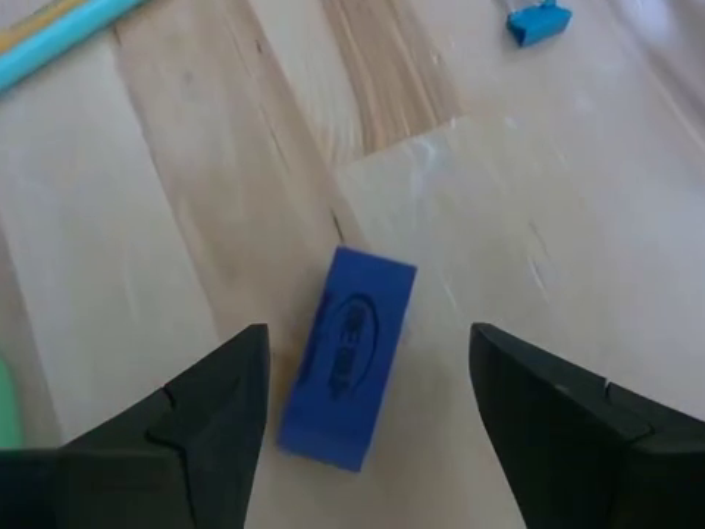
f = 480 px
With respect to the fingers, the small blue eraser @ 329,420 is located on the left.
